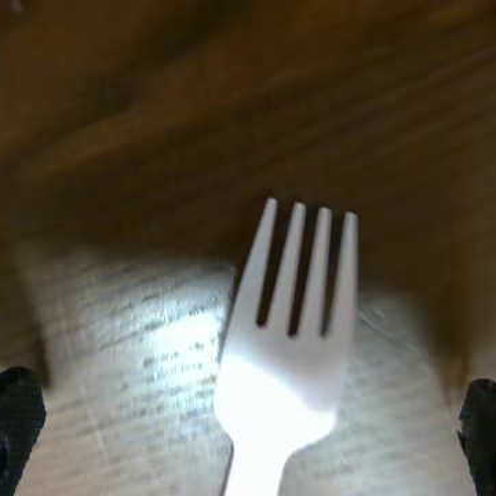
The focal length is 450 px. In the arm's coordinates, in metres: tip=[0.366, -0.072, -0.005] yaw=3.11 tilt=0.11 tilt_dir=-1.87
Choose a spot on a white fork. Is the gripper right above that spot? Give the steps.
White fork: pixel (283, 369)
Spot straight below the gripper: (246, 387)
Offset right in the picture ≈ 0.009 m
Offset up in the picture ≈ 0.004 m
Picture right, in the arm's axes = (cos(yaw), sin(yaw)) = (cos(3.11), sin(3.11)) = (-1.000, 0.032)
Picture up, in the arm's axes = (-sin(yaw), cos(yaw)) = (-0.032, -1.000)
Move = offset right × picture right + offset up × picture up = 0.009 × (-1.000, 0.032) + 0.004 × (-0.032, -1.000) = (-0.009, -0.004) m
Target = tip + move = (0.366, -0.072) + (-0.009, -0.004) = (0.357, -0.076) m
Distance to move = √((-0.009)² + (-0.004)²) = 0.010 m
Lined up (within 0.02 m)? 0.010 < 0.02, so yes
